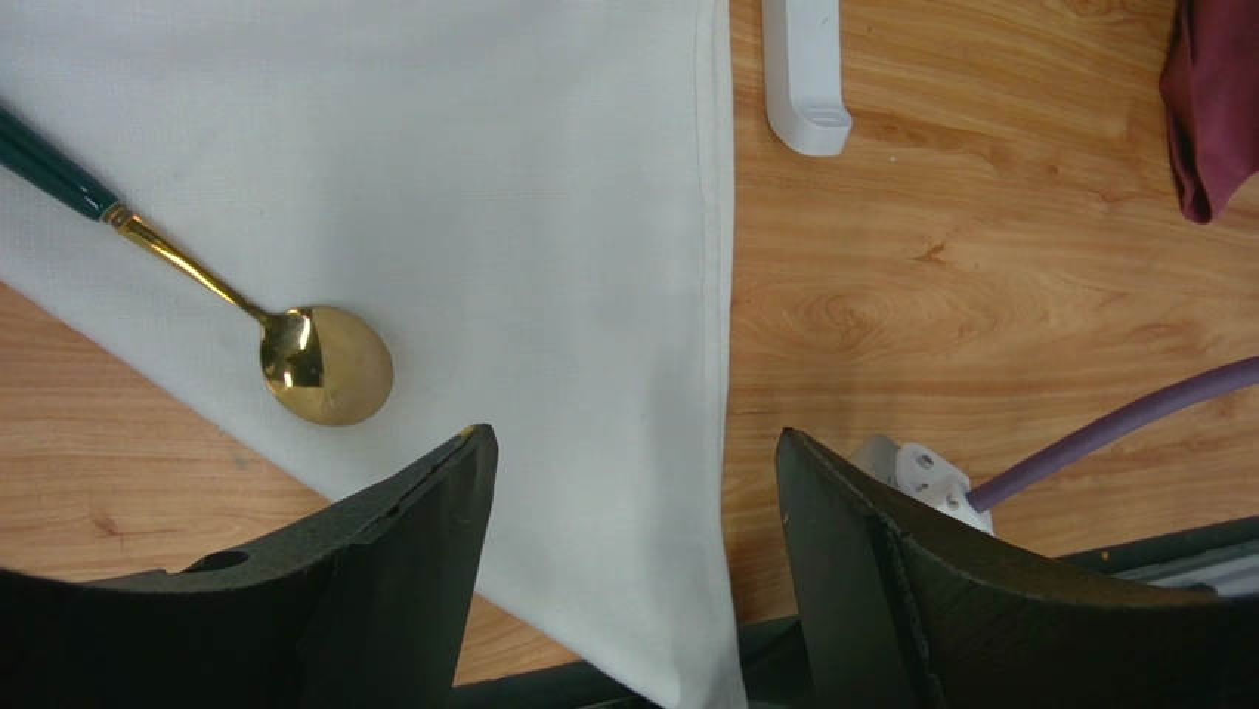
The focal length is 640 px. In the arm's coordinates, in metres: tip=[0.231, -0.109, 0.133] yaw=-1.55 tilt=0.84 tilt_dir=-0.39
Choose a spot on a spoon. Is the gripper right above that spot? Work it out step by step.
Spoon: pixel (325, 361)
Spot straight below the gripper: (510, 367)
Offset right in the picture ≈ -0.068 m
Offset up in the picture ≈ 0.008 m
Picture right, in the arm's axes = (cos(yaw), sin(yaw)) = (cos(-1.55), sin(-1.55)) = (0.021, -1.000)
Picture up, in the arm's axes = (-sin(yaw), cos(yaw)) = (1.000, 0.021)
Move = offset right · picture right + offset up · picture up = -0.068 · (0.021, -1.000) + 0.008 · (1.000, 0.021) = (0.007, 0.068) m
New position = tip + move = (0.231, -0.109) + (0.007, 0.068) = (0.238, -0.041) m
Distance to move = √(0.007² + 0.068²) = 0.068 m
Lined up (within 0.02 m)? 0.068 ≥ 0.02, so no
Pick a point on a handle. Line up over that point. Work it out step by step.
Handle: pixel (33, 158)
Spot straight below the gripper: (510, 367)
Offset right in the picture ≈ -0.146 m
Offset up in the picture ≈ 0.071 m
Picture right, in the arm's axes = (cos(yaw), sin(yaw)) = (cos(-1.55), sin(-1.55)) = (0.021, -1.000)
Picture up, in the arm's axes = (-sin(yaw), cos(yaw)) = (1.000, 0.021)
Move = offset right · picture right + offset up · picture up = -0.146 · (0.021, -1.000) + 0.071 · (1.000, 0.021) = (0.068, 0.147) m
New position = tip + move = (0.231, -0.109) + (0.068, 0.147) = (0.299, 0.038) m
Distance to move = √(0.068² + 0.147²) = 0.162 m
Lined up already (within 0.02 m)? 0.162 ≥ 0.02, so no
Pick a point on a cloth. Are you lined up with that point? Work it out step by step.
Cloth: pixel (439, 166)
Spot straight below the gripper: (510, 367)
Offset right in the picture ≈ -0.026 m
Offset up in the picture ≈ 0.079 m
Picture right, in the arm's axes = (cos(yaw), sin(yaw)) = (cos(-1.55), sin(-1.55)) = (0.021, -1.000)
Picture up, in the arm's axes = (-sin(yaw), cos(yaw)) = (1.000, 0.021)
Move = offset right · picture right + offset up · picture up = -0.026 · (0.021, -1.000) + 0.079 · (1.000, 0.021) = (0.078, 0.028) m
New position = tip + move = (0.231, -0.109) + (0.078, 0.028) = (0.309, -0.081) m
Distance to move = √(0.078² + 0.028²) = 0.083 m
Lined up (within 0.02 m)? 0.083 ≥ 0.02, so no
